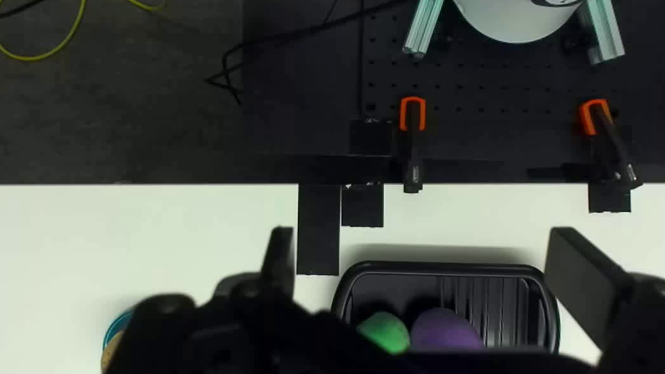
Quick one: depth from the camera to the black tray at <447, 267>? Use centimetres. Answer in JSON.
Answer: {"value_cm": 53}
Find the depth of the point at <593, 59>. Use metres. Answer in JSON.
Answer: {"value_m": 0.55}
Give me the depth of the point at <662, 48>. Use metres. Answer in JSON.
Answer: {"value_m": 0.55}
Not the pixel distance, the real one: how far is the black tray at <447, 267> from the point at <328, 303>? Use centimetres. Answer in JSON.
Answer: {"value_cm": 14}
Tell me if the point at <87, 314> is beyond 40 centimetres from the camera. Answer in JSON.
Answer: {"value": true}
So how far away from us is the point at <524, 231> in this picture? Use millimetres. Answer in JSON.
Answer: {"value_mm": 559}
